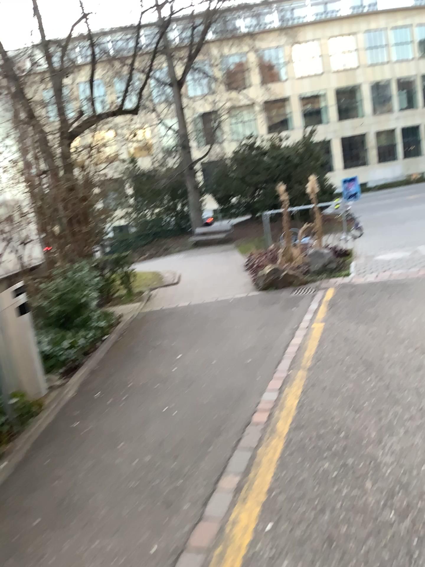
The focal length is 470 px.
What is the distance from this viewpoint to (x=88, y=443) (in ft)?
10.9

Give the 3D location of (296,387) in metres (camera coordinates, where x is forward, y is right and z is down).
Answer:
(3.75, 0.68, 0.88)

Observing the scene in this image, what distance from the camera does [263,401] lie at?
11.8 feet

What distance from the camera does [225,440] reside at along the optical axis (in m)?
3.09

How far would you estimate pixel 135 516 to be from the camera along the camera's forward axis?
2.42 m

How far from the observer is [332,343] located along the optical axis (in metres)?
4.65

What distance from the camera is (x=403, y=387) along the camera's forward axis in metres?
3.41

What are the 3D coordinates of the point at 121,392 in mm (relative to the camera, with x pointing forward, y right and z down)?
(4266, -816, 1043)

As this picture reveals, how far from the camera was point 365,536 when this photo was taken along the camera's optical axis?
2018 mm

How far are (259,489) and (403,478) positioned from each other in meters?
0.73

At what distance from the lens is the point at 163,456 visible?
3.00 metres

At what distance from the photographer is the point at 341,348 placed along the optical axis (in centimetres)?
447

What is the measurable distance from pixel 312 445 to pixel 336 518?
0.70 metres

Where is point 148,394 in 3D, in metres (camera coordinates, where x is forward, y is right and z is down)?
(4.11, -0.55, 1.02)

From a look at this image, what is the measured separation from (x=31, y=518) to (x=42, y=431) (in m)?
1.13

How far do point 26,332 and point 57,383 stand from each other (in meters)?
0.60
